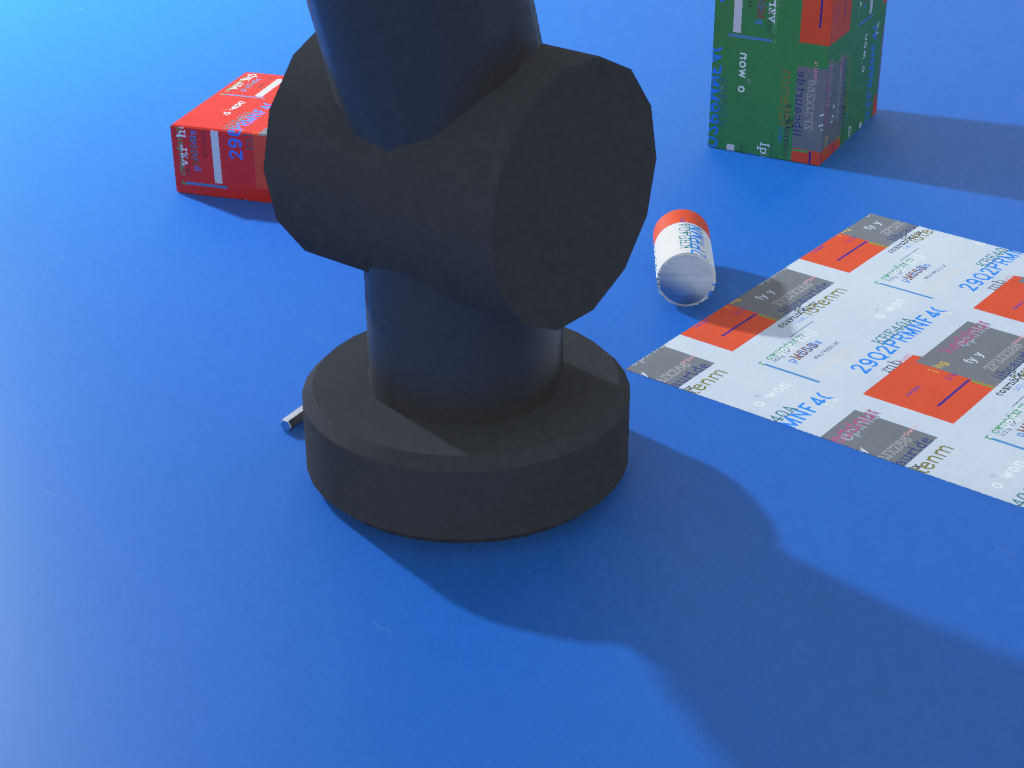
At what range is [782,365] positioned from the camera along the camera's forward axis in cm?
71.3

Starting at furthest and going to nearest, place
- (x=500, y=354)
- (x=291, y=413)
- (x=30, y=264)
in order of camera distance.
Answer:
(x=30, y=264) > (x=291, y=413) > (x=500, y=354)

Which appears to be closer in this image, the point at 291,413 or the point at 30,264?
the point at 291,413

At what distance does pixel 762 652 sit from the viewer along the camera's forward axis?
1.780 ft

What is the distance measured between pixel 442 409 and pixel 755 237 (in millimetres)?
284

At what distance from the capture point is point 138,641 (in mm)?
550

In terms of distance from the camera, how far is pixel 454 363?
59.0cm

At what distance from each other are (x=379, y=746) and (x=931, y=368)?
0.32 metres

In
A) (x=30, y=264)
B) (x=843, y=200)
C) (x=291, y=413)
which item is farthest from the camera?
(x=843, y=200)

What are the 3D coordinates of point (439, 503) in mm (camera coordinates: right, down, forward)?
(-25, 40, 587)

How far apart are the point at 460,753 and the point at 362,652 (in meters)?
0.06

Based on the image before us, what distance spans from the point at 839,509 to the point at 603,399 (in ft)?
0.30

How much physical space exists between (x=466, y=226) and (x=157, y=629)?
6.41 inches

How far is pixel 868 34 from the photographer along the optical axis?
938 millimetres

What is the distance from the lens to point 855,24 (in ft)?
3.00

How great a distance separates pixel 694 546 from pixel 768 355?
14.9cm

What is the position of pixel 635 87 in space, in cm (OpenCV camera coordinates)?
(4.1, -9.8, 57.3)

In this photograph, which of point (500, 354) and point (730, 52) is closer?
point (500, 354)

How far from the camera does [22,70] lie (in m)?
1.07

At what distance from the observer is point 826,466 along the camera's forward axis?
64.2 cm

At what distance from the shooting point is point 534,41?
550 millimetres

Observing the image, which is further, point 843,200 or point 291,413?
point 843,200

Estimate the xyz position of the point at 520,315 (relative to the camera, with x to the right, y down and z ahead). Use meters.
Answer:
(0.003, -0.022, 0.559)
